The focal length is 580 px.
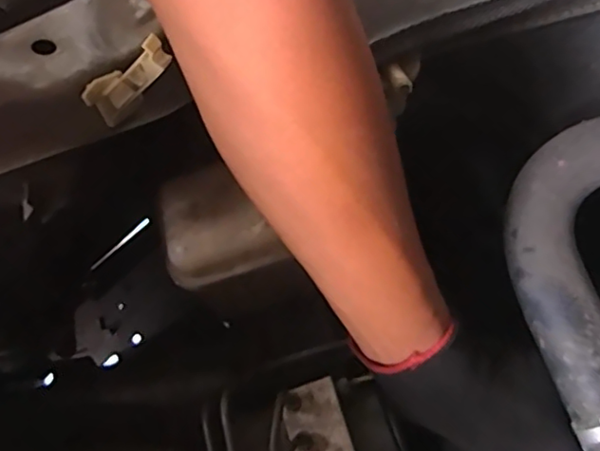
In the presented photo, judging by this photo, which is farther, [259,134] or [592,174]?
[592,174]

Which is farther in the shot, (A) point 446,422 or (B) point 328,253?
(A) point 446,422

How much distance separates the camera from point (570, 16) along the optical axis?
41.3cm

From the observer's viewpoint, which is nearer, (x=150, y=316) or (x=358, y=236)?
(x=358, y=236)

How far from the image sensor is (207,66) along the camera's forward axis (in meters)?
0.229

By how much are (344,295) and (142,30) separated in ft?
0.576

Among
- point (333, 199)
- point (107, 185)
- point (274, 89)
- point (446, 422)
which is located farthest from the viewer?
point (107, 185)

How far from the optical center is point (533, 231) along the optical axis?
0.332 m

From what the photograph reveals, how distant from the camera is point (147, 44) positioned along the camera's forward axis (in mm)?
244

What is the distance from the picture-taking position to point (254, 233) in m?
0.359

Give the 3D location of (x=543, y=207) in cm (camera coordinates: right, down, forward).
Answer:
(14.0, -1.1, 33.2)

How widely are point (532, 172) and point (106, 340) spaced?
73.4 centimetres

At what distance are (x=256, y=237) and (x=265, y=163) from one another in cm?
11.9

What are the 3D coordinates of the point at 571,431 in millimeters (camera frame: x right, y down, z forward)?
(145, 108, 321)

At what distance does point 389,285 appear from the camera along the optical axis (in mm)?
278

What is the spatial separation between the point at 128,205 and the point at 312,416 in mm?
540

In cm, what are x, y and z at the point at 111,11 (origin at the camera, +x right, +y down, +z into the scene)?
(-10.1, -11.5, 30.5)

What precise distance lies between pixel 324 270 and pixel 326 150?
6.9 centimetres

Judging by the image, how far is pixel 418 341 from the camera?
0.980 ft

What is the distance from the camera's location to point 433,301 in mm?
293

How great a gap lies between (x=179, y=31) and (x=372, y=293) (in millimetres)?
147

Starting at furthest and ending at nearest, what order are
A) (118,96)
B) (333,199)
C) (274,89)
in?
(118,96) → (333,199) → (274,89)

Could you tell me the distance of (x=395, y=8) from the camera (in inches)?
11.21
